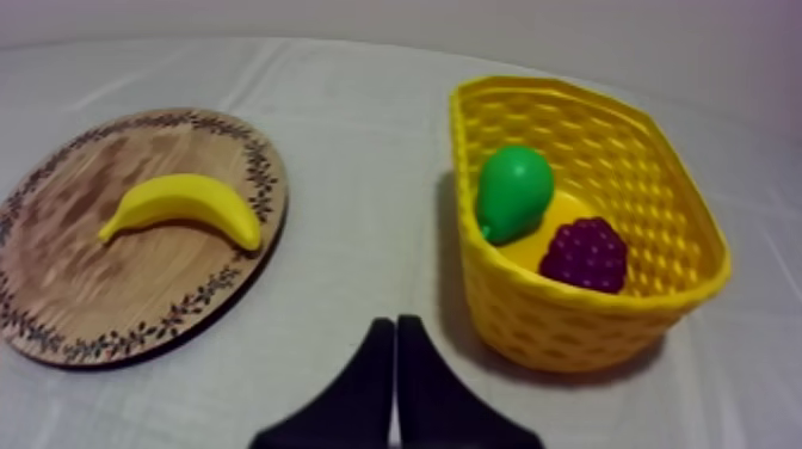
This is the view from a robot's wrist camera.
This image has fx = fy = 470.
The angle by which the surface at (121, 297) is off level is 9 degrees.
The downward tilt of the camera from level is 46 degrees.
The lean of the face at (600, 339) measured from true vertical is 5 degrees.
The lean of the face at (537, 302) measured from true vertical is 8 degrees.
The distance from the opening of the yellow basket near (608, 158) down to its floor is 10.1 centimeters.
